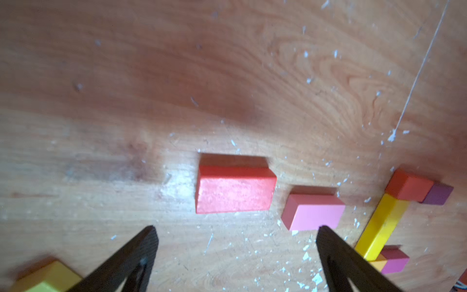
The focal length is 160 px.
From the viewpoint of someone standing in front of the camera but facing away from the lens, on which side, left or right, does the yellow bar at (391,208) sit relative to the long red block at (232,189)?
Right
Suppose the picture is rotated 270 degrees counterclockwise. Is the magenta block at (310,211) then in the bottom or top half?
Bottom
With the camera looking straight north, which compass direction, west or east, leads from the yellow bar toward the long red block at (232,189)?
West
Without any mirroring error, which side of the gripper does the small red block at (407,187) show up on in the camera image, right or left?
Right
